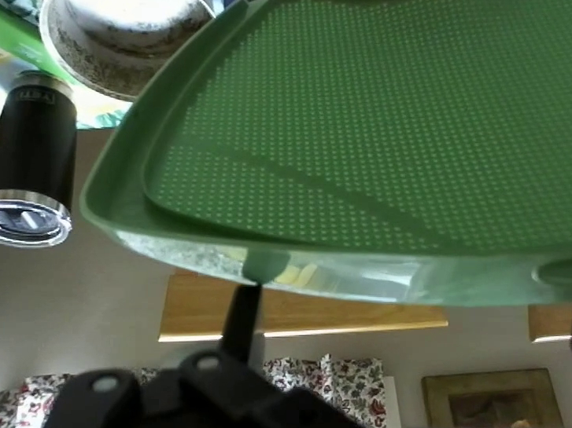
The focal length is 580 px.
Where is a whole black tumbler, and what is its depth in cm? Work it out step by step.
Location: (29, 152)
Endpoints: (14, 246), (58, 80)
Span in the image = sqrt((58 - 14)^2 + (246 - 80)^2) = 172 px
Real span ≈ 19.0 cm
Distance from the camera = focal length * real span / span in the image = 580 * 19.0 / 172 = 64.1 cm
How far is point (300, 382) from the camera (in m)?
1.40
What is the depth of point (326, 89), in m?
0.23
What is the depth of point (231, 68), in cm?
24.5
